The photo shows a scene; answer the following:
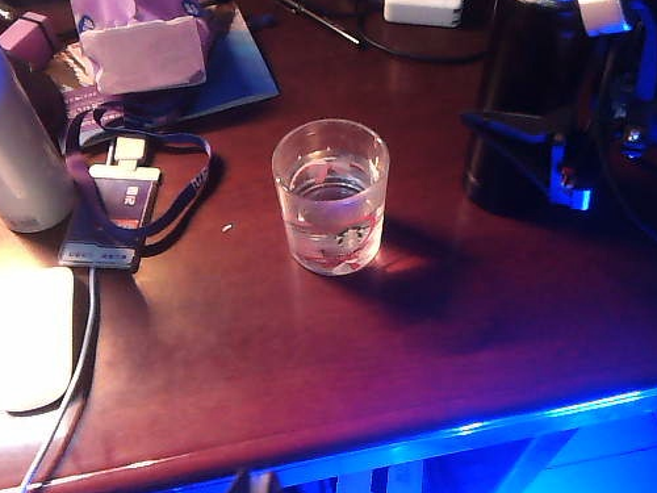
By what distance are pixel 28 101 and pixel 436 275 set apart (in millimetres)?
319

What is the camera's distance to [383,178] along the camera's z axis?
0.389 m

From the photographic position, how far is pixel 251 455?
0.376 m

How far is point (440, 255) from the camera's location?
458mm

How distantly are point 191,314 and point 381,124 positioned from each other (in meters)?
0.245

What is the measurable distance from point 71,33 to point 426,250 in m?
0.453

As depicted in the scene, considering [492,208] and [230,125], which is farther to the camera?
[230,125]

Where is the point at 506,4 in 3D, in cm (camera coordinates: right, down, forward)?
(10.7, -14.5, 36.2)

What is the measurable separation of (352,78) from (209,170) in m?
0.173

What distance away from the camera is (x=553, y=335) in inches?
16.43

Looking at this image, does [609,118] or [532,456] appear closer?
[609,118]

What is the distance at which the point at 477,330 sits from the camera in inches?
16.56

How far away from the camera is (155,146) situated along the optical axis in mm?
532

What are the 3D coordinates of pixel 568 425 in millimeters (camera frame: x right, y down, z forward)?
(160, 120, 406)

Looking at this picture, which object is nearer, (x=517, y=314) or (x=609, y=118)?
(x=609, y=118)

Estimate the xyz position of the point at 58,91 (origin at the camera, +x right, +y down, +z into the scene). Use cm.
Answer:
(-25.1, -14.5, 55.2)

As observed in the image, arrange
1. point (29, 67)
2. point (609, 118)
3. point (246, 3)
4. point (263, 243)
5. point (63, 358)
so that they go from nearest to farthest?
point (609, 118) < point (63, 358) < point (263, 243) < point (29, 67) < point (246, 3)

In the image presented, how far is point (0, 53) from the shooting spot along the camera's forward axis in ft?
1.251

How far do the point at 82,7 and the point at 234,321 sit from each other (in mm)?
331

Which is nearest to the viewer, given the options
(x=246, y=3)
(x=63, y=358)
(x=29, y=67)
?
(x=63, y=358)

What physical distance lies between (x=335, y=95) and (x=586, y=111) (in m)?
0.261

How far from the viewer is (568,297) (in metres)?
0.434

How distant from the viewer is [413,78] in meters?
0.578
